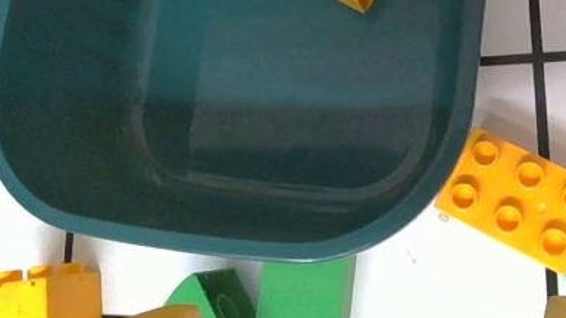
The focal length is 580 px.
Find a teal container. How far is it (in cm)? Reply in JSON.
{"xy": [184, 100], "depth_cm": 24.7}
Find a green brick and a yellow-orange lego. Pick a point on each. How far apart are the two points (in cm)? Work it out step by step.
Green brick: at (305, 304), depth ≈ 20.7 cm
Yellow-orange lego: at (516, 196), depth ≈ 19.3 cm
Offset across the image ≈ 8.2 cm
Depth offset = 20.7 - 19.3 = 1.4 cm
Distance = sqrt(offset across the image^2 + depth offset^2) = sqrt(8.2^2 + 1.4^2) = 8.3 cm
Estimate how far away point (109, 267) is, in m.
0.245
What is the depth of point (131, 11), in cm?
25.7
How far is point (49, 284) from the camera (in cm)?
21.6
